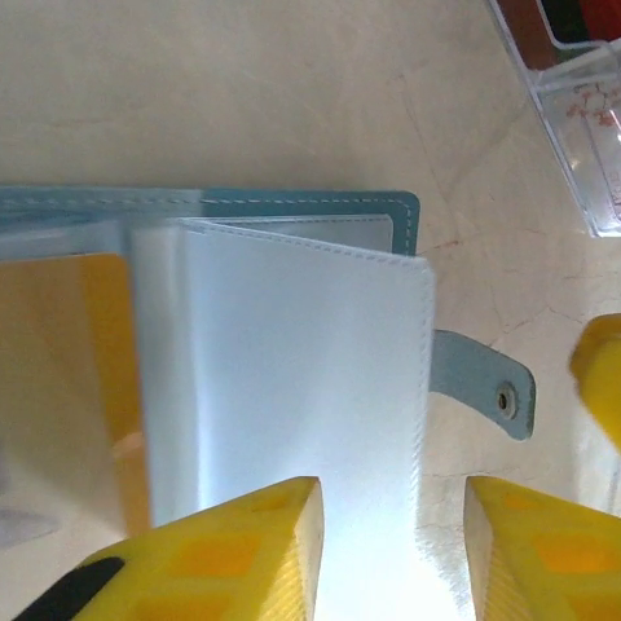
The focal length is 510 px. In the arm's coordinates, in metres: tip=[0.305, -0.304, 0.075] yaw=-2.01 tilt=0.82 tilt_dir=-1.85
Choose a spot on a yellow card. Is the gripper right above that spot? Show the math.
Yellow card: pixel (47, 375)
Going straight down, the gripper lands at: (273, 429)
Gap right in the image ≈ -0.039 m
Gap up in the image ≈ 0.024 m
Image right, in the arm's axes = (cos(yaw), sin(yaw)) = (cos(-2.01), sin(-2.01)) = (-0.425, -0.905)
Image up, in the arm's axes = (-sin(yaw), cos(yaw)) = (0.905, -0.425)
Move = gap right × image right + gap up × image up = -0.039 × (-0.425, -0.905) + 0.024 × (0.905, -0.425) = (0.038, 0.025) m
Target = tip + move = (0.305, -0.304) + (0.038, 0.025) = (0.343, -0.279) m
Length of the move = √(0.038² + 0.025²) = 0.045 m
Lined up (within 0.02 m)? 0.045 ≥ 0.02, so no
